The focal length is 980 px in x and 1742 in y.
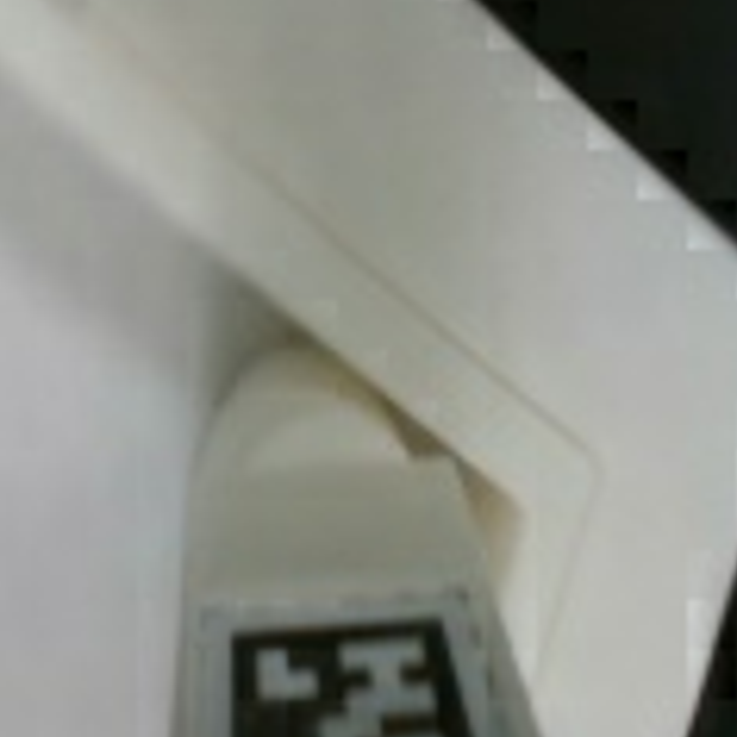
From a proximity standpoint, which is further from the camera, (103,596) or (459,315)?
(103,596)

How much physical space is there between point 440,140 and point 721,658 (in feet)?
0.260

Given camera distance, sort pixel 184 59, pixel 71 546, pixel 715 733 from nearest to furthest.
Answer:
pixel 184 59 → pixel 71 546 → pixel 715 733

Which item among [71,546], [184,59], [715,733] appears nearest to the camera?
[184,59]

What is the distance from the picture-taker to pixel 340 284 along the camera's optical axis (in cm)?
11.6

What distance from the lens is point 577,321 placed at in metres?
0.122

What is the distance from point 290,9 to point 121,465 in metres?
0.049

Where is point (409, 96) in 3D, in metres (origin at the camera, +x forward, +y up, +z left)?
(0.115, 0.018, -0.005)

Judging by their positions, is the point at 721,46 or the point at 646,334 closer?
the point at 646,334

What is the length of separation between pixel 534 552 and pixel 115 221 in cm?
6.2

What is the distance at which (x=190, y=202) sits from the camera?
112 mm

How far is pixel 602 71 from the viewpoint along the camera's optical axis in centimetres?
14.8

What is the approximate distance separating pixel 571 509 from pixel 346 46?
43mm

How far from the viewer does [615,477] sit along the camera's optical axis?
0.125 metres

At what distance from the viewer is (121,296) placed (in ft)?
0.448

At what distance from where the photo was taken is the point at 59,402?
137 mm

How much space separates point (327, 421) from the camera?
122 mm

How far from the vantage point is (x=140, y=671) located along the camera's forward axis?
143 mm

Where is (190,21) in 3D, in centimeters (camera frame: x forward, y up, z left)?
(10.9, 2.2, 2.0)

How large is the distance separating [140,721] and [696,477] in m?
0.080

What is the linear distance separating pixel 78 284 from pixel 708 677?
0.345ft

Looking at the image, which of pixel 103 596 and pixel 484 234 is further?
pixel 103 596

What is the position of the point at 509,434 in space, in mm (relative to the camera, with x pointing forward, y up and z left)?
(122, -5, -17)
